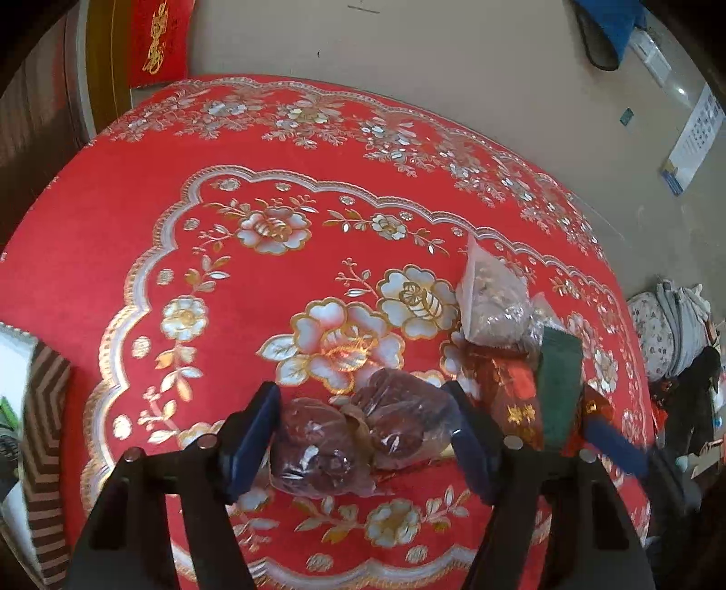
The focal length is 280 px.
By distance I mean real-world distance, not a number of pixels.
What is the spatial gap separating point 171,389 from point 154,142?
10.04 inches

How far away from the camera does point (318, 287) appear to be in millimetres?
162

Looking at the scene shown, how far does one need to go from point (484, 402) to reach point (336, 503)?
0.101m

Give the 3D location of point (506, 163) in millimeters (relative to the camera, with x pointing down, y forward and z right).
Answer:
(-251, 373, 249)

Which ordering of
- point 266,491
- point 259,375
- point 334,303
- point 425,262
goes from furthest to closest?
point 425,262, point 334,303, point 259,375, point 266,491

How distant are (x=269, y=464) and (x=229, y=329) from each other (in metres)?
0.071

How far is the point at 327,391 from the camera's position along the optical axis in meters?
0.136

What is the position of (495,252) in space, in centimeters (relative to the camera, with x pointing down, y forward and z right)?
(-5.6, 23.2, 12.7)

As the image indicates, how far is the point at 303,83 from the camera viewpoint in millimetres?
327

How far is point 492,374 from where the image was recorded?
14.7cm

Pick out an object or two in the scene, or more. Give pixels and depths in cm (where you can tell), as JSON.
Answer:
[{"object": "green packet", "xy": [560, 386], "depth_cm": 15.1}, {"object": "striped box", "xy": [46, 435]}, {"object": "beige wall", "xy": [409, 54]}, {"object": "red tablecloth", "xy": [290, 290], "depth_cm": 15.6}]

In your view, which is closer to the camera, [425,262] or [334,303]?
[334,303]

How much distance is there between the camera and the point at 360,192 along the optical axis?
21.4 centimetres

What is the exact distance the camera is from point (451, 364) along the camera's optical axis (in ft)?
0.537

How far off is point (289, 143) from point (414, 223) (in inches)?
5.70

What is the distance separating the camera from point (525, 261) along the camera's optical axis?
243 mm

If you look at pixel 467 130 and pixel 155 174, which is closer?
pixel 155 174

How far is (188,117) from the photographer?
0.720 ft
